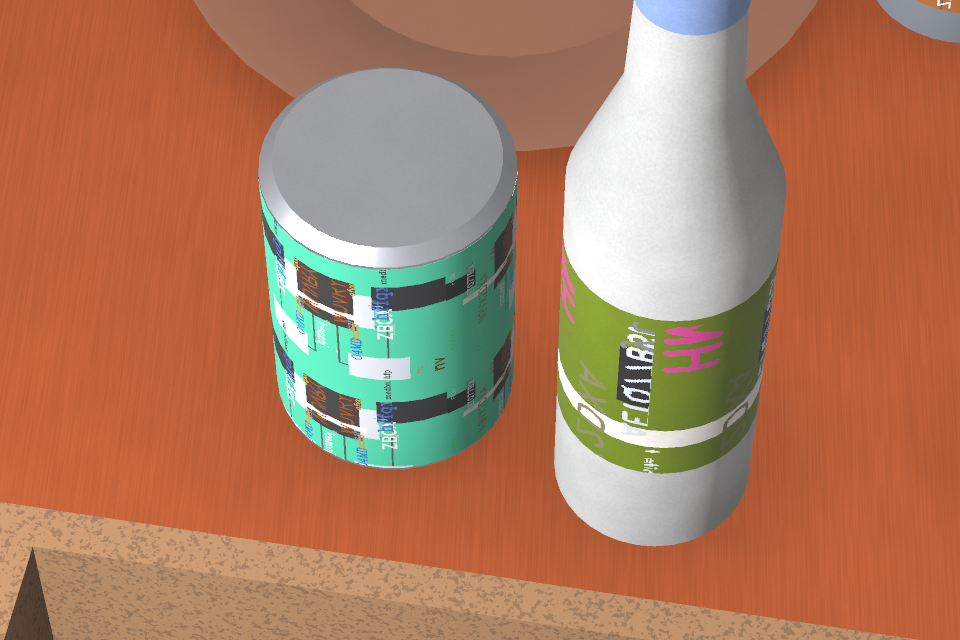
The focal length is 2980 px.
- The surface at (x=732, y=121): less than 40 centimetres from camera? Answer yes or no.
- No
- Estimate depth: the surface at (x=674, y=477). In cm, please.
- Roughly 87.0 centimetres
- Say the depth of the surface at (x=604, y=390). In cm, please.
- Roughly 84.3 centimetres
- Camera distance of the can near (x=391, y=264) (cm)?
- Roughly 82.9 centimetres
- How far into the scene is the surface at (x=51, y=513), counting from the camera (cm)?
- Roughly 76.4 centimetres
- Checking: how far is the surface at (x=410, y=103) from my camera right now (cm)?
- Roughly 85.9 centimetres
